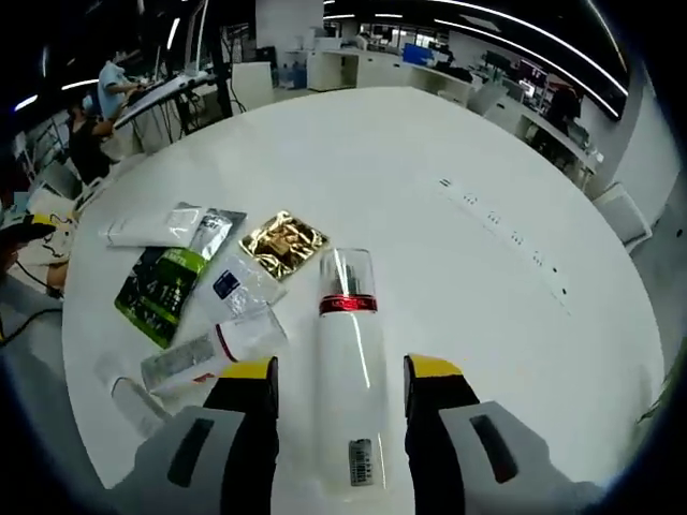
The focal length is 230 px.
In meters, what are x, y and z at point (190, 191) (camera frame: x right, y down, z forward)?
(-0.213, -0.095, 0.263)

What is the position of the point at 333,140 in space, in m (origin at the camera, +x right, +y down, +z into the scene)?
(-0.011, -0.195, 0.339)

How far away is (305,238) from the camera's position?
21.3cm

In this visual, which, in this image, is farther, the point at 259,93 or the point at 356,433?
the point at 259,93

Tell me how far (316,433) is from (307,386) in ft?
0.119

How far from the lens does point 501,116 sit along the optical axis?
1224 millimetres

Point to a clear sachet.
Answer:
(239, 283)

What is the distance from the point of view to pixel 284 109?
0.443m

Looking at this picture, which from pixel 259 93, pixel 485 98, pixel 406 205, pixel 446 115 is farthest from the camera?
pixel 259 93

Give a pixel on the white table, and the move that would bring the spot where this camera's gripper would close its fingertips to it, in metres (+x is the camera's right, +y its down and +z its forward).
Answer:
(472,138), offset (0.296, -0.331, 0.280)

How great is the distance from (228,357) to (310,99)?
0.620m

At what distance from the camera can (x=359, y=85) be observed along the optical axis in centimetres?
220.9

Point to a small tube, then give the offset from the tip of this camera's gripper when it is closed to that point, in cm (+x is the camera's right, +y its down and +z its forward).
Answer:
(212, 347), offset (-9.5, 0.3, -0.4)

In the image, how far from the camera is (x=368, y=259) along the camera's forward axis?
0.165m

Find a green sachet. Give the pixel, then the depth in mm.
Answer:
(159, 290), 170 mm

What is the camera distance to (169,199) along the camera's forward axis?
0.838 feet

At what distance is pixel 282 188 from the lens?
261mm

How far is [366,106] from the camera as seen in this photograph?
465mm

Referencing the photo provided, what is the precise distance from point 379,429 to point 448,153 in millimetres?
405

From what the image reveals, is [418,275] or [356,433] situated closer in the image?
[356,433]

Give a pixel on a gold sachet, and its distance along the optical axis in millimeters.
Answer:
[280, 238], 212 millimeters

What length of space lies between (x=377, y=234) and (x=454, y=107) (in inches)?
27.24

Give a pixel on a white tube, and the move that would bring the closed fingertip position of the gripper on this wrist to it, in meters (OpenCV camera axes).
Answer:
(147, 226), offset (-0.239, -0.092, 0.068)
